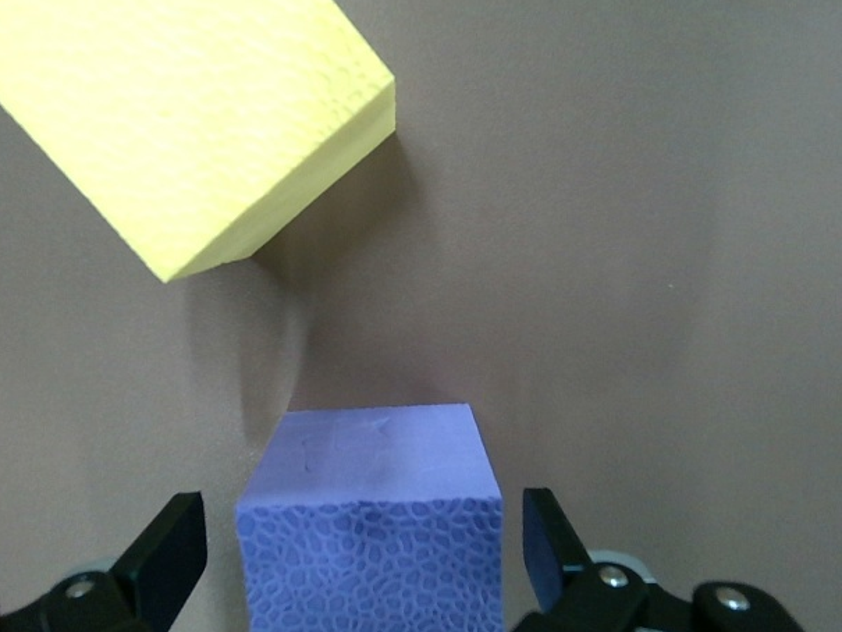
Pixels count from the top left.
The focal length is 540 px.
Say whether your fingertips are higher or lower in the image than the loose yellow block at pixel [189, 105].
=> Lower.
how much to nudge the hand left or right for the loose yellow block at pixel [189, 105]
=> Left 2.9 centimeters.
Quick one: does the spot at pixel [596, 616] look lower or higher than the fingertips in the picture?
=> Lower.
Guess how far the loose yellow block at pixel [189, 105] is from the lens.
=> Roughly 10.0 centimeters.
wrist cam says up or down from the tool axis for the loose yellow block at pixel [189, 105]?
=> Up.
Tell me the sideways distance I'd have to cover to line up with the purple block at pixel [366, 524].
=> Right 0.3 centimeters.
